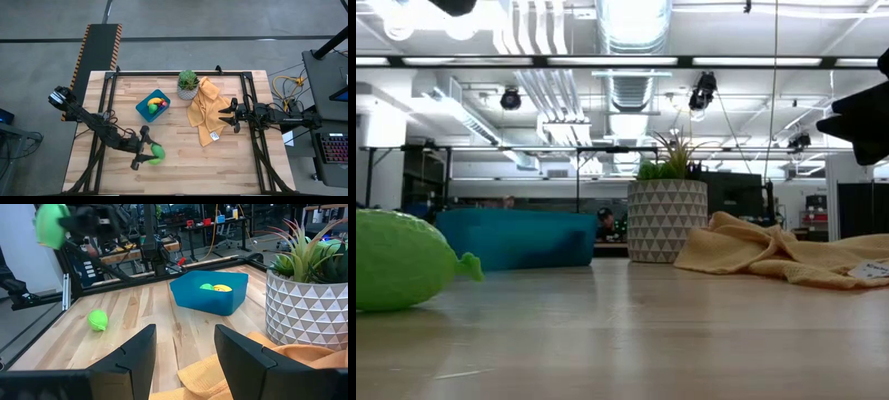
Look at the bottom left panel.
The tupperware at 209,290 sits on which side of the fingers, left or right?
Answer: Right
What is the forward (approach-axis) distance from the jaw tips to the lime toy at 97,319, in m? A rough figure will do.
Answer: 0.32 m
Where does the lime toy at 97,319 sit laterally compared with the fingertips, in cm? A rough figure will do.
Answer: Left: 21 cm
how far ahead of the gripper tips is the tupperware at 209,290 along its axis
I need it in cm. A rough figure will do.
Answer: 30 cm
